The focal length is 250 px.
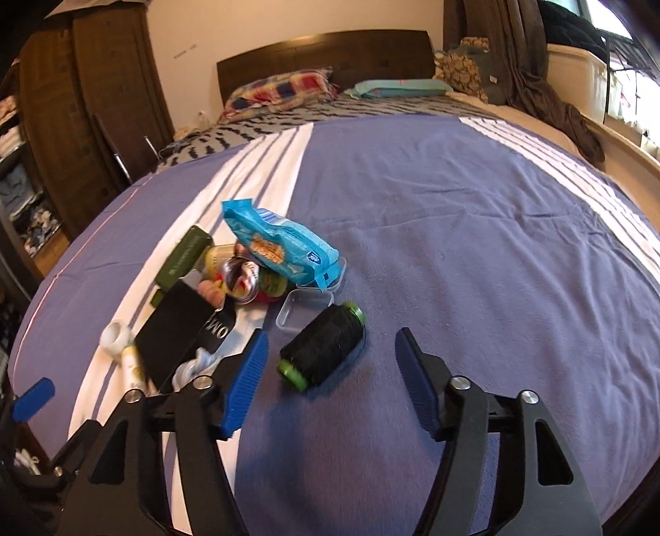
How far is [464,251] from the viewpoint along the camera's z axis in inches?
7.24

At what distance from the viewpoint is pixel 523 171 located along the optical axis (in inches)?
12.04

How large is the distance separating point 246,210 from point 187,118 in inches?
80.69

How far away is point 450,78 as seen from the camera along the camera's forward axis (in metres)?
1.09

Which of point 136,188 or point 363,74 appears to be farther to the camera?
point 363,74

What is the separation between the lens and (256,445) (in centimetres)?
10.6

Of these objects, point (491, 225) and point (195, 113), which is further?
point (195, 113)

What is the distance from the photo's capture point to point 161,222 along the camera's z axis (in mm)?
356

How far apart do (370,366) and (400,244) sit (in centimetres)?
11.0

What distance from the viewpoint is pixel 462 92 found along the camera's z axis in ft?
3.51

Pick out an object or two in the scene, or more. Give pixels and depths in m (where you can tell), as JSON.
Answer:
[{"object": "window ledge", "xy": [624, 143]}, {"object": "black box", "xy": [177, 330], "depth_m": 0.143}, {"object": "wrapper", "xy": [283, 245], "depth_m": 0.164}, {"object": "clear plastic tub", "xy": [303, 309]}]

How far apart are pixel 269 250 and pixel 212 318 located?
0.06 meters

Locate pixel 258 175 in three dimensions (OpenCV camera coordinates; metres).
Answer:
(-0.123, -0.168, 0.406)

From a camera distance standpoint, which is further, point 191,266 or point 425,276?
point 191,266

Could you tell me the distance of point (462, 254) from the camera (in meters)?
0.18

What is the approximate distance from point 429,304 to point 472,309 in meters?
0.03

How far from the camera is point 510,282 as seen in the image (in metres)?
0.15

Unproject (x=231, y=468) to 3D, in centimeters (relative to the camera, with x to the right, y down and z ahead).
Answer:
(-5.1, 10.3, 9.6)
